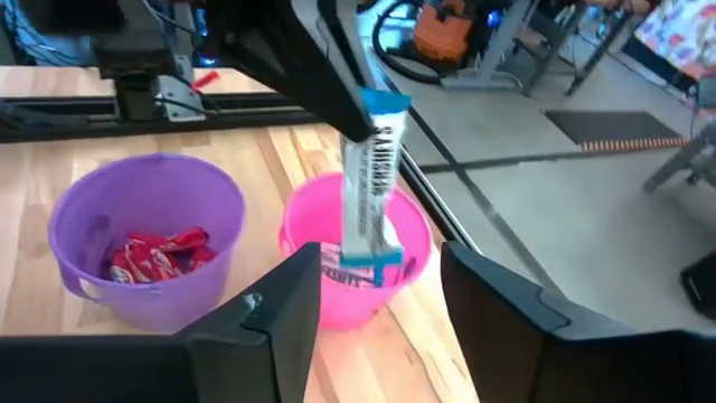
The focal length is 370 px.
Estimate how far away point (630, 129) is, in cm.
316.9
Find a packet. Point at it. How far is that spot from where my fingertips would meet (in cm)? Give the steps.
Where the fingertips would meet: pixel (390, 261), depth ~ 10.9 cm
Packet: pixel (371, 247), depth ~ 17.7 cm
Forward = object depth - fingertip depth = 17.7 - 10.9 = 6.8 cm
Right of the fingertips ~ -0.3 cm
Down from the fingertips ~ 0.5 cm
Total distance = sqrt(forward**2 + right**2 + down**2) = sqrt(6.8**2 + (-0.3)**2 + 0.5**2) = 6.8 cm
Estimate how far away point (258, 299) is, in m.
0.07
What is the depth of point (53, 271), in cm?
36.3
